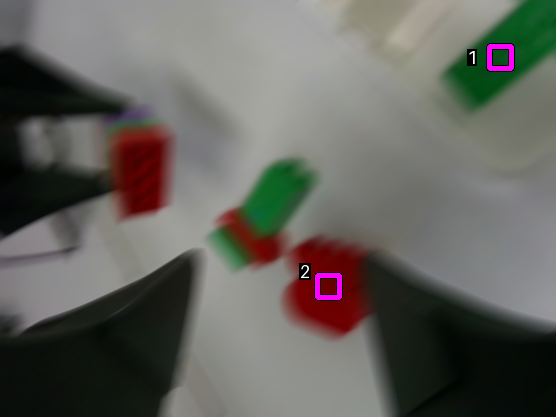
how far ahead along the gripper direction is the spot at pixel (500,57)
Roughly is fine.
roughly 11cm

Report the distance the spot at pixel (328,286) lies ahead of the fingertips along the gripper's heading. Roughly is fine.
roughly 4cm

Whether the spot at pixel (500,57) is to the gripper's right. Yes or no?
yes

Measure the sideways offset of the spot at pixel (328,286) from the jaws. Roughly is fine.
right by 4cm

